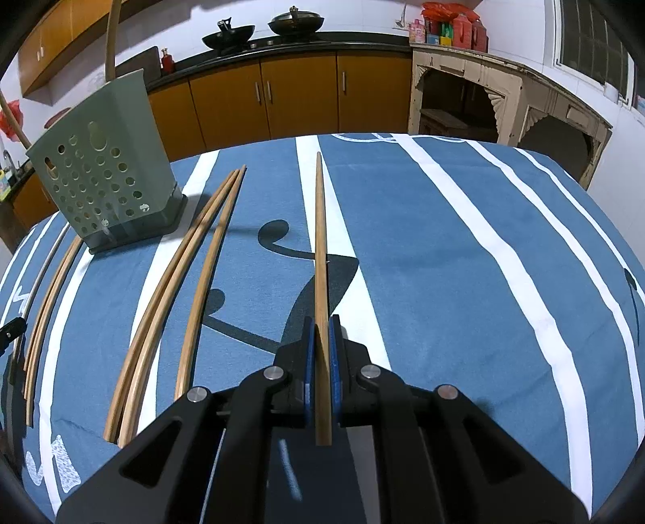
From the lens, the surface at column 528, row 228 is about 18 centimetres away.
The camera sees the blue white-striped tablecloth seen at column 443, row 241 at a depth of 17 centimetres.
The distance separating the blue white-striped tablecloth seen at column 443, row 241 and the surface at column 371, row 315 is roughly 9 centimetres.
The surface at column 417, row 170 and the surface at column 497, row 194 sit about 9 centimetres from each other.
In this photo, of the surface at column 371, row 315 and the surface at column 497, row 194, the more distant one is the surface at column 497, row 194.
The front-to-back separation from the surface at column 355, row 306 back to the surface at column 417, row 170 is 10 centimetres.
